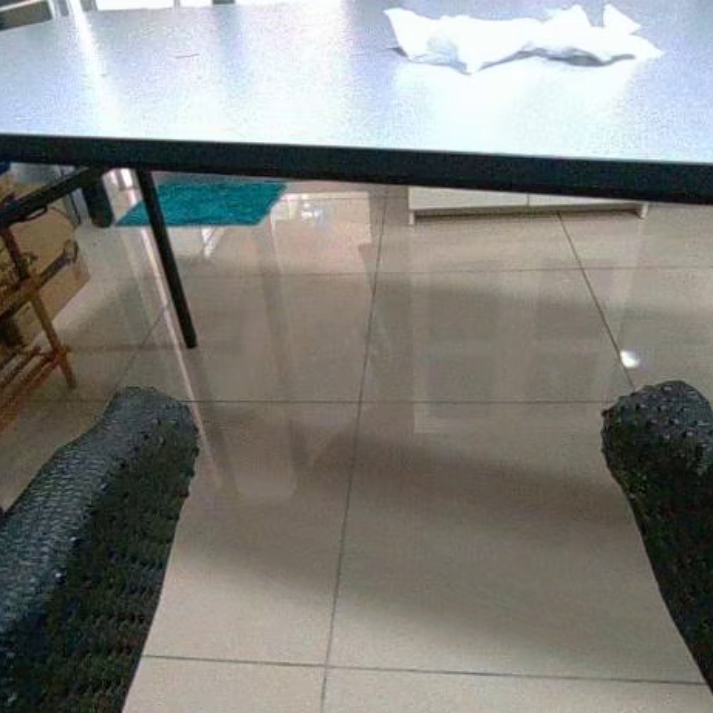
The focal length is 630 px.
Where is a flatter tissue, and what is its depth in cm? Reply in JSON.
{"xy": [467, 42], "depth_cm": 48.5}
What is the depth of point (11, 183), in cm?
105.3
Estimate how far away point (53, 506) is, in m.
0.066
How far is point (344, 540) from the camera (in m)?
0.949
